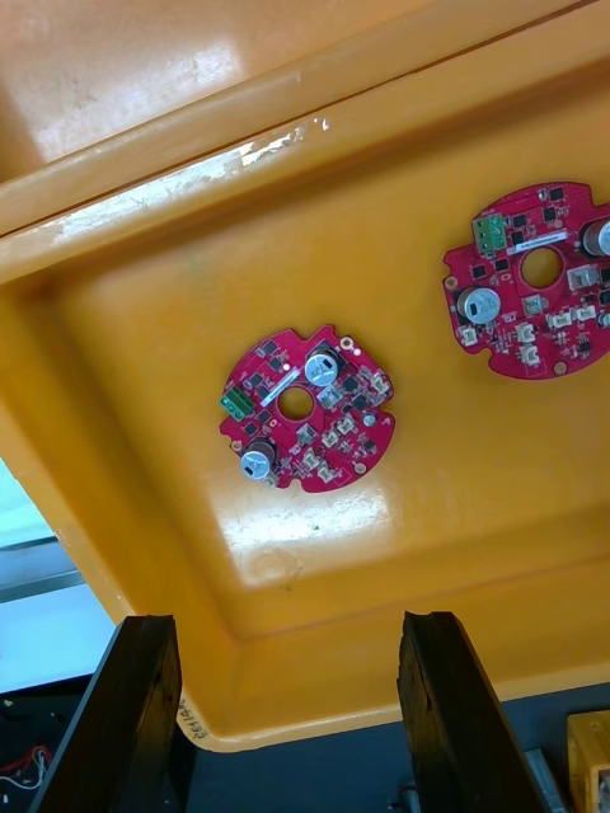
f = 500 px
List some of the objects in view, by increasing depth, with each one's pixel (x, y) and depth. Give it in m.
1. red circuit board: [563, 328]; 0.239 m
2. yellow plastic tray: [137, 267]; 0.249 m
3. red circuit board: [347, 431]; 0.261 m

